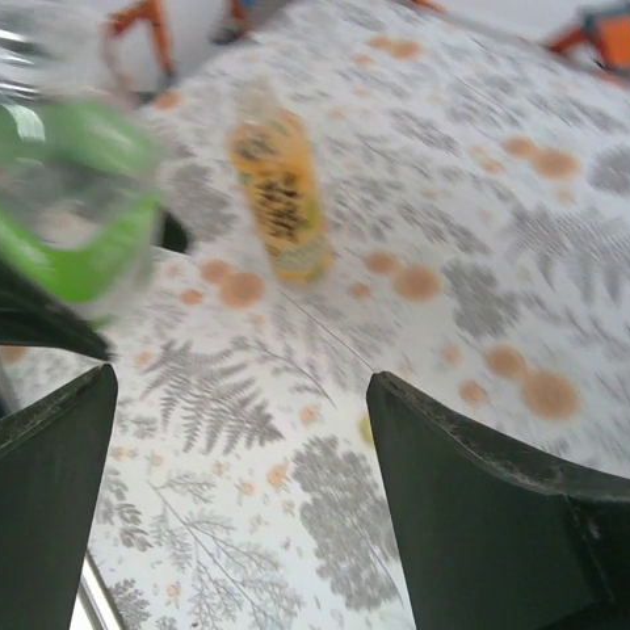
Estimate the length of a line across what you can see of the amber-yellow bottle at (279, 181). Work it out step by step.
Physical span ≈ 5.9 cm
Edge pixels: (245, 195), (315, 168)
Apparent span = √((315 - 245)² + (195 - 168)²) = 75 px
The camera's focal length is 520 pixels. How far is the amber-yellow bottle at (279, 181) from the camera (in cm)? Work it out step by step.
Distance from the camera = focal length × physical span / apparent span = 520 × 5.9 / 75 = 40.9 cm
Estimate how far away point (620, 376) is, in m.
0.400
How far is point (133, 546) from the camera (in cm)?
43.0
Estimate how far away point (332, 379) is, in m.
0.461
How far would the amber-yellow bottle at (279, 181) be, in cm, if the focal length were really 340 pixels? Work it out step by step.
Distance from the camera = focal length × physical span / apparent span = 340 × 5.9 / 75 = 26.7 cm
